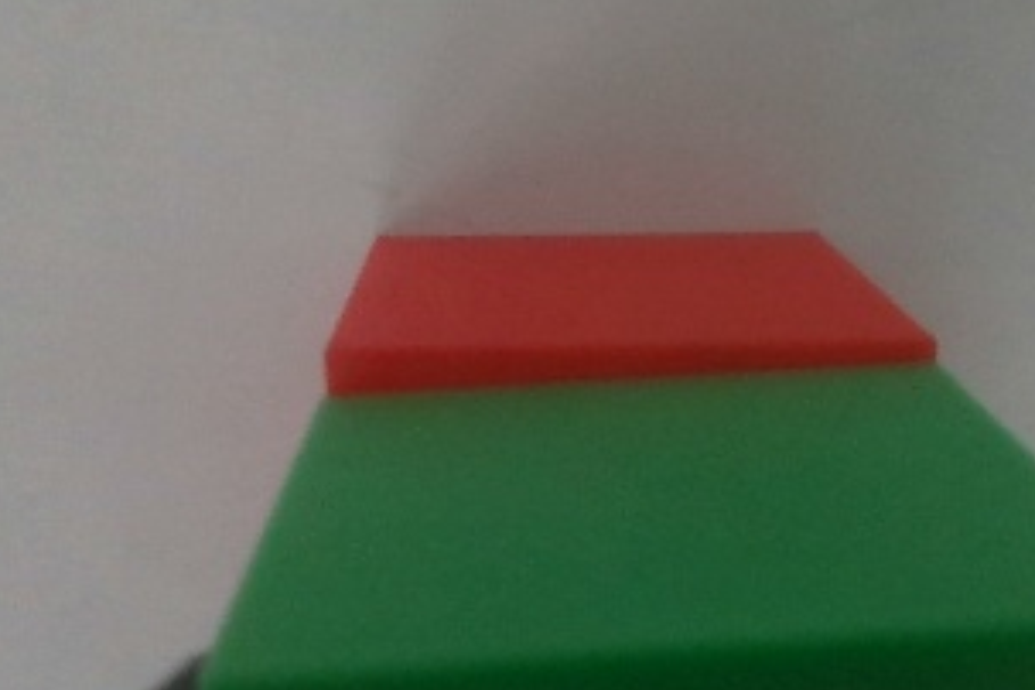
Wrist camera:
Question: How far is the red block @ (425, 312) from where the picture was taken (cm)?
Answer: Its depth is about 13.3 centimetres.

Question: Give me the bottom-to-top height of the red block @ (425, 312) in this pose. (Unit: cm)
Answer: It's 3.9 centimetres tall.

